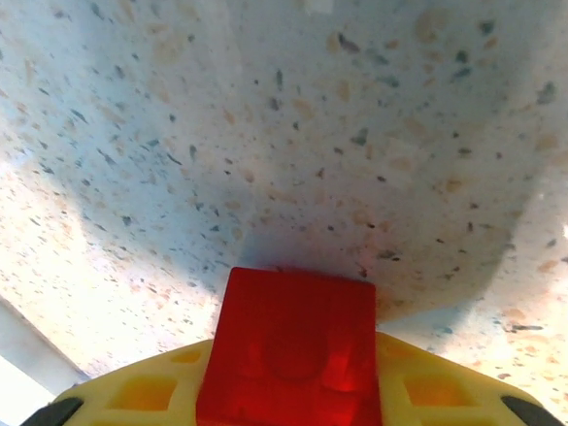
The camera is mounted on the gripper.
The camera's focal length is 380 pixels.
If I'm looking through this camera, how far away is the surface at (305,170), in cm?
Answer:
7 centimeters
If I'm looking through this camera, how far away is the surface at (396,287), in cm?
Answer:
8 centimeters
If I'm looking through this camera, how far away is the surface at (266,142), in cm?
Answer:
6 centimeters
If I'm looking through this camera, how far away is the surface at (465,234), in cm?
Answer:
6 centimeters
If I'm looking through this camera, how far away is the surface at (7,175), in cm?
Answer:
10 centimeters
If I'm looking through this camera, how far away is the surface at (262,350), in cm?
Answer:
7 centimeters
